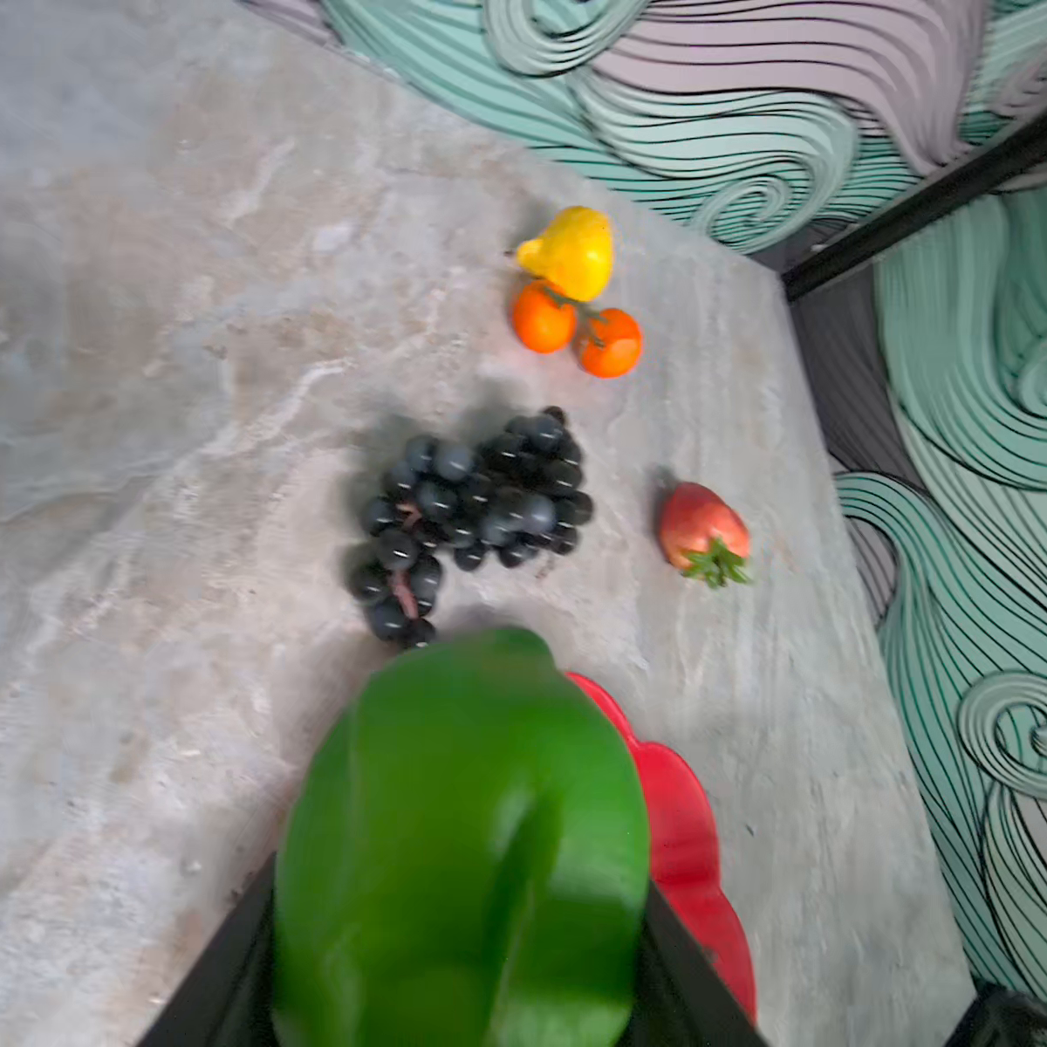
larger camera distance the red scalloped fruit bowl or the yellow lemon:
yellow lemon
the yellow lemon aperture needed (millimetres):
51
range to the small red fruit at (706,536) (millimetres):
394
